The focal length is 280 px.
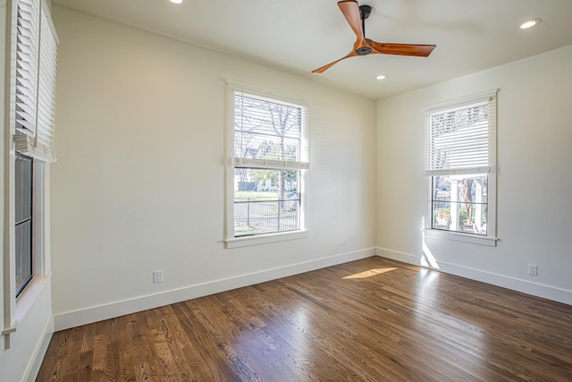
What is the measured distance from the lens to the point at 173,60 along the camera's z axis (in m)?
3.03

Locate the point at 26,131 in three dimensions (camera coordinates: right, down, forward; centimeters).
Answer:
(-159, -36, 171)

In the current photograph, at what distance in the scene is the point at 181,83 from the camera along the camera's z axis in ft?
10.1

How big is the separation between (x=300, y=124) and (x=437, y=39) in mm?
1910

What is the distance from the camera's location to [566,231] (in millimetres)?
3143

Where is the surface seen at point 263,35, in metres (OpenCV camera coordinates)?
(-0.24, -1.63, 2.94)

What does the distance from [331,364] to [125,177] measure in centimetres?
247

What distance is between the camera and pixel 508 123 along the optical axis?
3.56 m

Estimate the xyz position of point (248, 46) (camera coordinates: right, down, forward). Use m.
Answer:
(-0.43, -1.64, 3.17)

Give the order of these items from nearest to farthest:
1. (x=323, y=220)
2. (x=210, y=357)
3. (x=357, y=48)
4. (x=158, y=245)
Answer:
(x=210, y=357) < (x=357, y=48) < (x=158, y=245) < (x=323, y=220)

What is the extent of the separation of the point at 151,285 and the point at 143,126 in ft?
5.39

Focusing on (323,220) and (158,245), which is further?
(323,220)

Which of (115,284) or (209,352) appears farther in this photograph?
(115,284)

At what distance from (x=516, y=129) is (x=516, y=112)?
0.21m

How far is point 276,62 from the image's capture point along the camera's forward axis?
3584mm

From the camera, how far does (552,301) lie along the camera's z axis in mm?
3191

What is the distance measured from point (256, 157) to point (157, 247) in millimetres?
1586

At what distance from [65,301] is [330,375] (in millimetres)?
2365

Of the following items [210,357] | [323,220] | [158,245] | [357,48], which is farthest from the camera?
[323,220]

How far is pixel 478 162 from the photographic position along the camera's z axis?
12.6 ft

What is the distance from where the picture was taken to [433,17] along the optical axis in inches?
102

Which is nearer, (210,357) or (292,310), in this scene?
(210,357)

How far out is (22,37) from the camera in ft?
5.30
